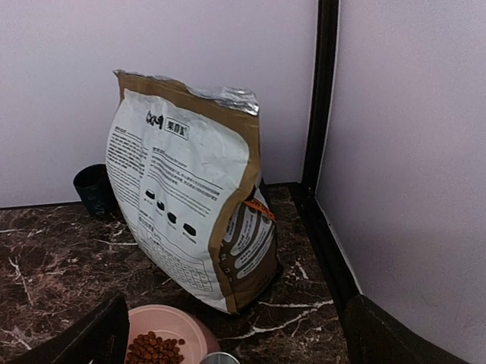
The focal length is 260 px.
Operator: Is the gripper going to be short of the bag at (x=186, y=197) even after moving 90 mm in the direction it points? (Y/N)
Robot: Y
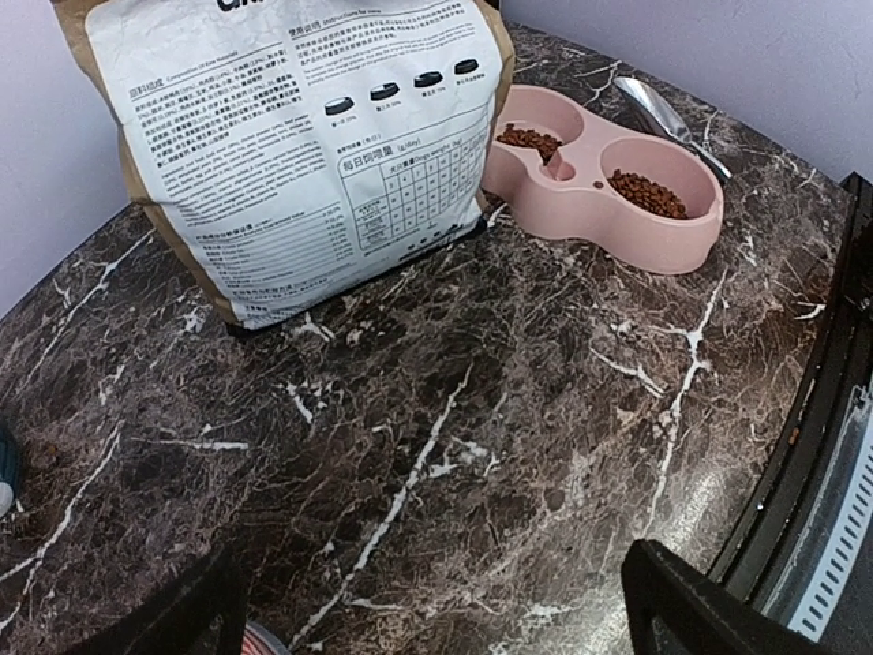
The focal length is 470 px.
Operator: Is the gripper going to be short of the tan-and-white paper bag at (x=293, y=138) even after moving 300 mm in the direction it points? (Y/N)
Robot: N
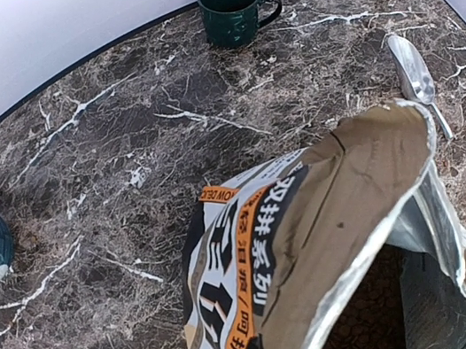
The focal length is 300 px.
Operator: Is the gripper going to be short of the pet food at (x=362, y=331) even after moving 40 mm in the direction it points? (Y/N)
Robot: Y
